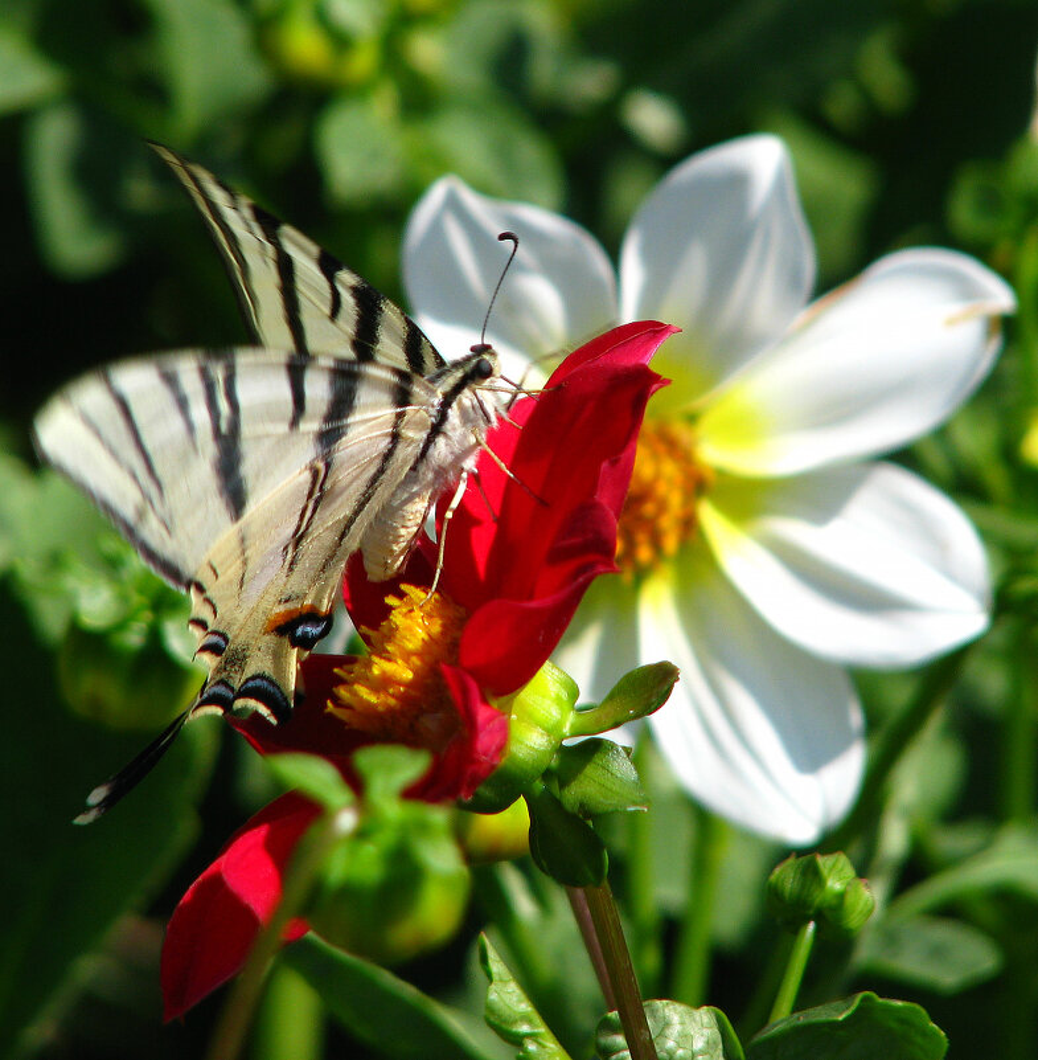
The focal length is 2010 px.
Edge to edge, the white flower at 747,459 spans 67 millimeters.
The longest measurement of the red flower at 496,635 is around 73 millimeters.
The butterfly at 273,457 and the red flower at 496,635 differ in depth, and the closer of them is the red flower.
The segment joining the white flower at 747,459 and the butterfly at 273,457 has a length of 52 millimeters.
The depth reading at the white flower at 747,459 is 215 millimeters.
